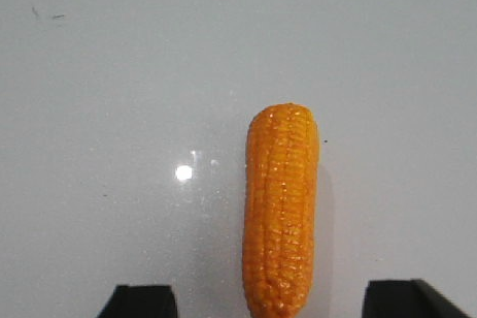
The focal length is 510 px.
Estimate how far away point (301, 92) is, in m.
0.361
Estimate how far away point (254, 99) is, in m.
0.359
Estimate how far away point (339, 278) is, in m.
0.292
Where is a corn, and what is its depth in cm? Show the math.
Pixel: (283, 135)
Edges: (245, 218), (314, 220)
Span in the image = √((314 − 245)² + (220 − 218)²) = 69 px
Real span ≈ 3.8 cm
Distance = focal length × real span ÷ span in the image = 510 × 3.8 ÷ 69 = 28.1 cm
